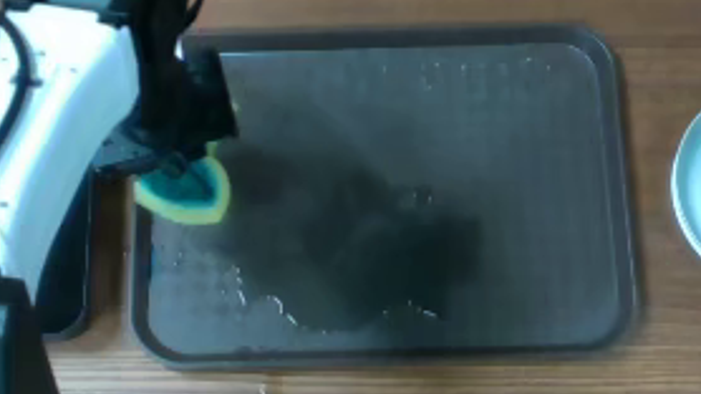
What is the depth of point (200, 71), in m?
0.79
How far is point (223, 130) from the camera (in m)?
0.78
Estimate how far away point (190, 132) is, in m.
0.78
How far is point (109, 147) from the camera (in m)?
0.78
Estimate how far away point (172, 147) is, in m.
0.78
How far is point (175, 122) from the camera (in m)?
0.75
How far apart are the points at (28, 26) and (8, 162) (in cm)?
9.7
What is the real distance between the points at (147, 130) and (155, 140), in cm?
2.2
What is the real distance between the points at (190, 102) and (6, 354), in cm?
34.1
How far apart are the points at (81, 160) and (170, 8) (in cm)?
11.5
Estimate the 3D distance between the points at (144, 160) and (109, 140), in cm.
2.7
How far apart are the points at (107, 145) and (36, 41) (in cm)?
21.2
